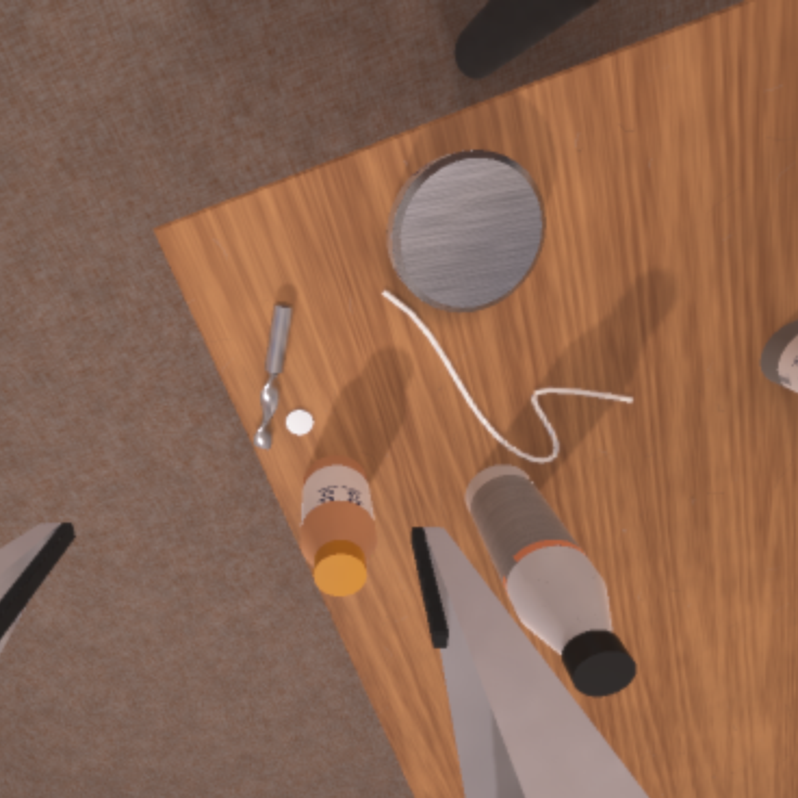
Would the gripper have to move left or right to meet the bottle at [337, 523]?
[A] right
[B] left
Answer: [A] right
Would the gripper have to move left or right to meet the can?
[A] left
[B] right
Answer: [B] right
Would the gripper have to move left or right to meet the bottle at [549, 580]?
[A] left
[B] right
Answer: [B] right
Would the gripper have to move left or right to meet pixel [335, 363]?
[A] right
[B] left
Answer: [A] right
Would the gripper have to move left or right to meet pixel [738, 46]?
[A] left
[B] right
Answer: [B] right
